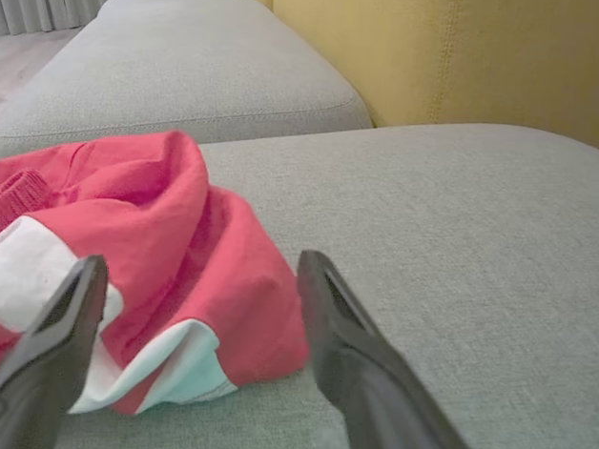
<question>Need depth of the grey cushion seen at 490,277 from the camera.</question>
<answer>275mm.</answer>
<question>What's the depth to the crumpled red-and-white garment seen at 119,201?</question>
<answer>200mm.</answer>
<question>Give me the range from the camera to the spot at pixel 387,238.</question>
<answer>300mm.</answer>
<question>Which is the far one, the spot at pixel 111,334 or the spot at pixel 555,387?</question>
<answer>The spot at pixel 555,387.</answer>
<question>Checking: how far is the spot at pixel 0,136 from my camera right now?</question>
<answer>575mm.</answer>
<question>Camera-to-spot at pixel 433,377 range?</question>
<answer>217mm.</answer>
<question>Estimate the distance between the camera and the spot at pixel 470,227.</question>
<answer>316mm.</answer>
